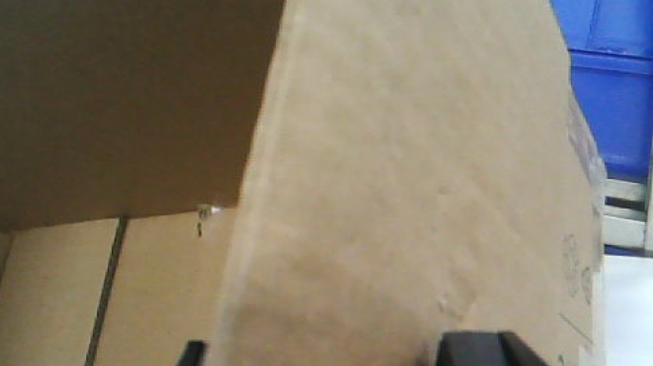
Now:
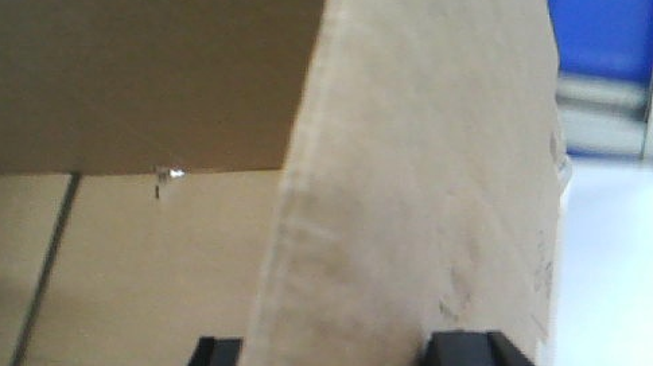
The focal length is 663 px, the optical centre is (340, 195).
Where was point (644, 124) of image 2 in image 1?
[644, 217]
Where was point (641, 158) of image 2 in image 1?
[643, 251]
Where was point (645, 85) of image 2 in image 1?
[643, 179]
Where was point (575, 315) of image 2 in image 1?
out of view
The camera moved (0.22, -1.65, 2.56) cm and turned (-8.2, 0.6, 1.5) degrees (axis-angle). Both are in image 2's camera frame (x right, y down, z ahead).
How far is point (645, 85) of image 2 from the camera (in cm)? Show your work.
Same point in image 1: (643, 179)
Lens distortion: small
Without the rotation = (643, 179) rotated by (8.2, -0.6, -1.5) degrees = (637, 75)
Shift in y = 75 - 85 = -10 px
Pixels from centre = 75 - 195 = -120 px
Depth = (focal length · move down - pixels from centre · move ahead) / shift = (663 · (-1.65) - (-120) · 2.56) / (-10) = (-1093.95 - (-307.2)) / (-10) = -786.75 / (-10) = 78.7 cm
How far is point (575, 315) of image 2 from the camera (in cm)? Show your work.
Same point in image 1: out of view, so can't triangulate
Estimated depth ≈ 60.4 cm
